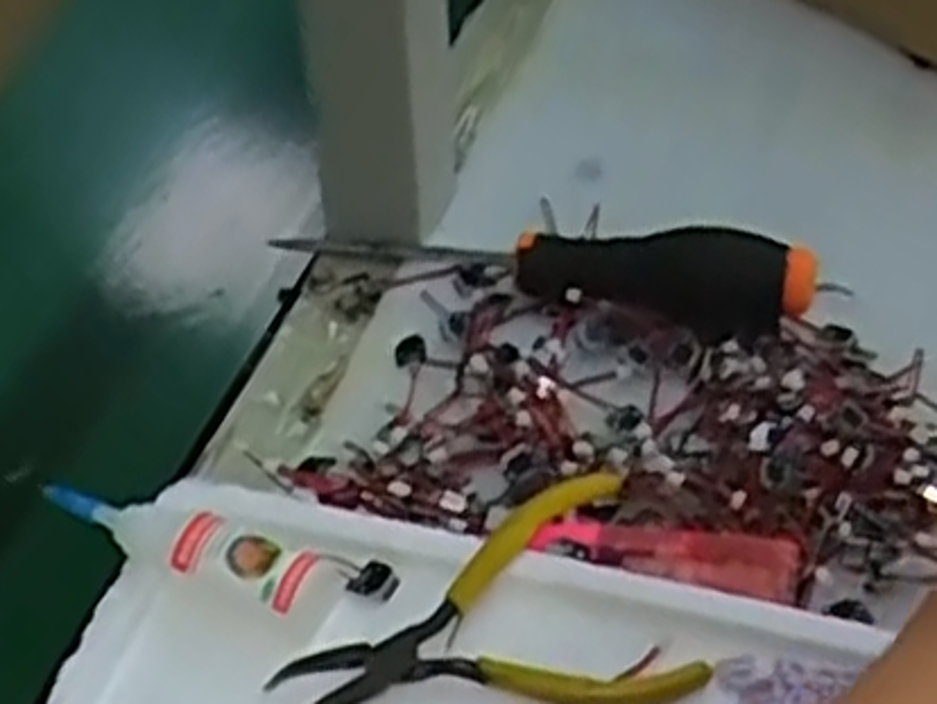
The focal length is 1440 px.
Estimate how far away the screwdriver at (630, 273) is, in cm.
50.3
